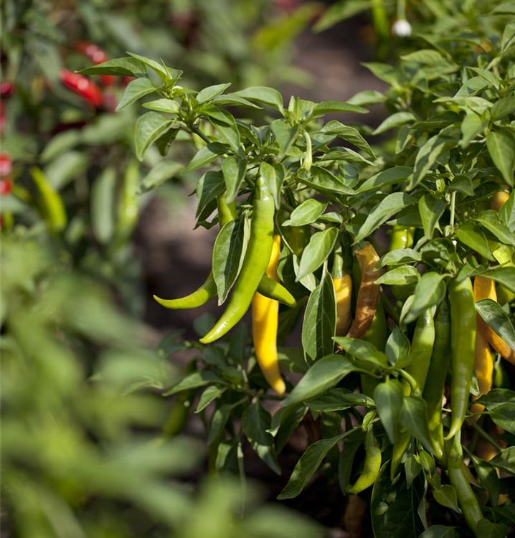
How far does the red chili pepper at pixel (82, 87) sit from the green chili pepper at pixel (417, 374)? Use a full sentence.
Going straight from the green chili pepper at pixel (417, 374) to the red chili pepper at pixel (82, 87) covers 29.6 inches.
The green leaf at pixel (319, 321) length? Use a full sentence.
The longest measurement of the green leaf at pixel (319, 321) is around 2.6 inches.
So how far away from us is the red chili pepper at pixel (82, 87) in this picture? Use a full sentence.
The red chili pepper at pixel (82, 87) lies at roughly 51.9 inches from the camera.
